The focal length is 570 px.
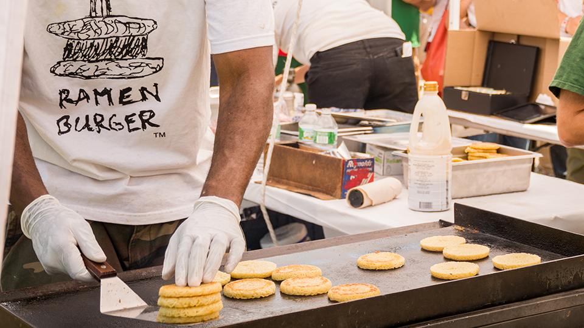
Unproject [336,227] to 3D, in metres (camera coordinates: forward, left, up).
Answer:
(2.21, -0.17, -0.25)

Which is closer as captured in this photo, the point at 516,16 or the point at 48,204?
the point at 48,204

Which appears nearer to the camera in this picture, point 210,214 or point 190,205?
point 210,214

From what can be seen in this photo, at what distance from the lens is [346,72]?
389cm

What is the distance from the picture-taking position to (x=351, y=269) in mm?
1508

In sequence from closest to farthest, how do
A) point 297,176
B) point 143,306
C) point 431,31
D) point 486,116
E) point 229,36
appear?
point 143,306 < point 229,36 < point 297,176 < point 486,116 < point 431,31

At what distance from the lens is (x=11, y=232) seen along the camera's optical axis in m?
1.72

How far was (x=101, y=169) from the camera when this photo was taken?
1.63 metres

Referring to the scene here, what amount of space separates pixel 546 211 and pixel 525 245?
596 mm

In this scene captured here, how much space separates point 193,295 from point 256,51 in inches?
29.1

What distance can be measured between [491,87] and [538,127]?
1.01 m

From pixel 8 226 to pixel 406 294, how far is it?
1.23 meters

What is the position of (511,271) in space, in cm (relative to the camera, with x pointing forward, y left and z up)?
(122, -47, -23)

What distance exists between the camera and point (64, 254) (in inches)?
50.2

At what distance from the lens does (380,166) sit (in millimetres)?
2619

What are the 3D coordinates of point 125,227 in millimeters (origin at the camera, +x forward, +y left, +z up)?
(1685, 495, -188)

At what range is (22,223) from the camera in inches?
57.1

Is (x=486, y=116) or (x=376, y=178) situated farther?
(x=486, y=116)

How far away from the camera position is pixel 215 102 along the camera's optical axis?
2561 millimetres

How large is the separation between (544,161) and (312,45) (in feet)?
10.7

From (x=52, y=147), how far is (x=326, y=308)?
1.01 metres

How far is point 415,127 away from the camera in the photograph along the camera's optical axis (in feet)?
6.92

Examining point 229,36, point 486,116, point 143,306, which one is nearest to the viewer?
point 143,306
